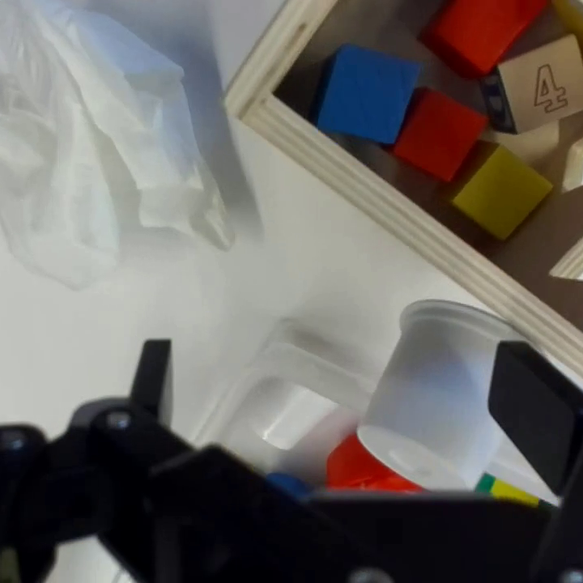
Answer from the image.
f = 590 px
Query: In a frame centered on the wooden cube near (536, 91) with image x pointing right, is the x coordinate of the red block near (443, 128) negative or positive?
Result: Negative
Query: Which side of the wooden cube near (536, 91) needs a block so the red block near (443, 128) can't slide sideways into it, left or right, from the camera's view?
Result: Left
